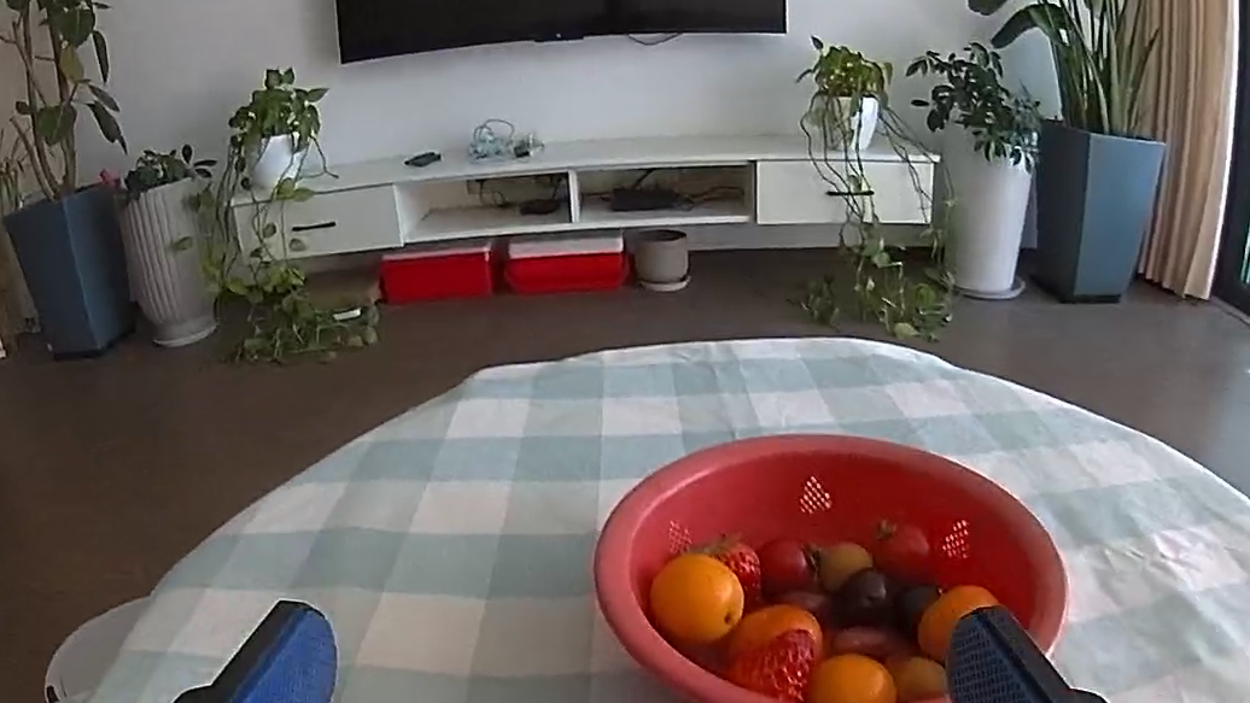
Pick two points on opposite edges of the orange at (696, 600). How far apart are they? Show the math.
Real size ~ 3.9 cm
Edge pixels: (696, 554), (696, 644)
Apparent size = 644 - 554 = 90 px
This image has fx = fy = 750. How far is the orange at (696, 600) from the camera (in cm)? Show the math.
Depth = focal length * real size / apparent size = 750 * 3.9 / 90 = 32.5 cm
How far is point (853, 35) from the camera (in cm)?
205.8
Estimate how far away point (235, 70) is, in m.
1.966
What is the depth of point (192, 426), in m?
1.614
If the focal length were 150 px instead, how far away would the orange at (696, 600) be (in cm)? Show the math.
Depth = focal length * real size / apparent size = 150 * 3.9 / 90 = 6.5 cm
